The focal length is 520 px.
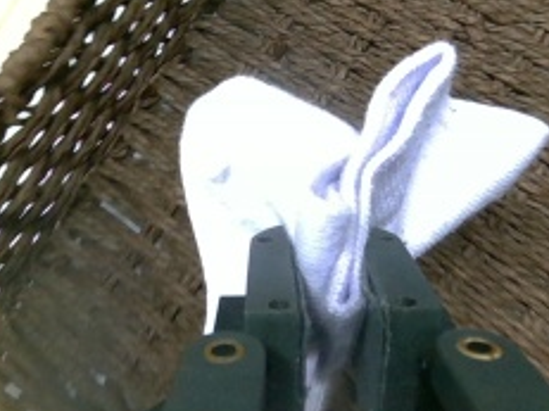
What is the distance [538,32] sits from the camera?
0.594ft

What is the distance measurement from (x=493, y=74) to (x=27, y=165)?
0.523 feet

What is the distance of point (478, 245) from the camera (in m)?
0.174

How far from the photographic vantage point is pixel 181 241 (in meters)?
0.195

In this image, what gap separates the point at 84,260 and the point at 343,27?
133mm

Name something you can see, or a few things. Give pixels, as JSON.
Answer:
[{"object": "pale lilac sock", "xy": [298, 179]}]

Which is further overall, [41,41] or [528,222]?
[528,222]

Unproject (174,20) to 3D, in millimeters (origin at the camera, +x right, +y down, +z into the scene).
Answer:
(-36, -67, 190)

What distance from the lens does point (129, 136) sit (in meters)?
0.204

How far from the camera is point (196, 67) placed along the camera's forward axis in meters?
0.205

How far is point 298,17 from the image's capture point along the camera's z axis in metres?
0.199

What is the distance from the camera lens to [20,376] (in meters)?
0.174

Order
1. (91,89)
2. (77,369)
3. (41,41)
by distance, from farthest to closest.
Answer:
(77,369)
(91,89)
(41,41)

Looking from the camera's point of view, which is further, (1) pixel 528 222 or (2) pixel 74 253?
(2) pixel 74 253

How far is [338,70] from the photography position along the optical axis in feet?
0.634

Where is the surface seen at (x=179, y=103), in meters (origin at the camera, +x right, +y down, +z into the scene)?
(-0.037, -0.039, 0.203)

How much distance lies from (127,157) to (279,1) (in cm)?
8.4
